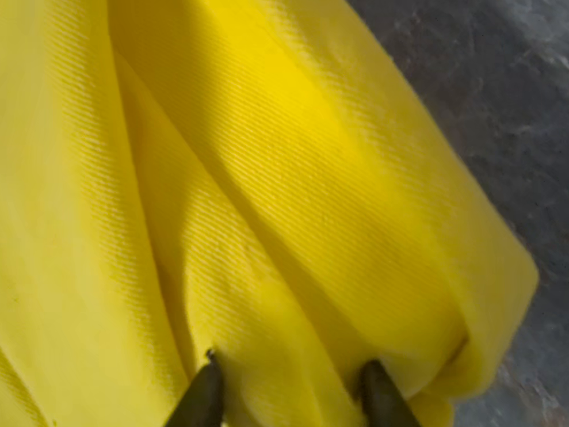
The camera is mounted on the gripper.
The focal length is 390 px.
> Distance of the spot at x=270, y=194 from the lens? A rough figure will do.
91 mm.
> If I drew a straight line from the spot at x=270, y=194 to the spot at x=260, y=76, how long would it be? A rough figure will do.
26 mm.
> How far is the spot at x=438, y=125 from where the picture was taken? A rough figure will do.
119 mm.
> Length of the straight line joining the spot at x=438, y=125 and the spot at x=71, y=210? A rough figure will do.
107 mm.
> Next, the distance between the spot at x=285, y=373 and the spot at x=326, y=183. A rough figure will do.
40 mm.
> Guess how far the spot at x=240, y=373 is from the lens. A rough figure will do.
91 mm.
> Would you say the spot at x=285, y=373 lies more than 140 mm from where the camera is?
No.
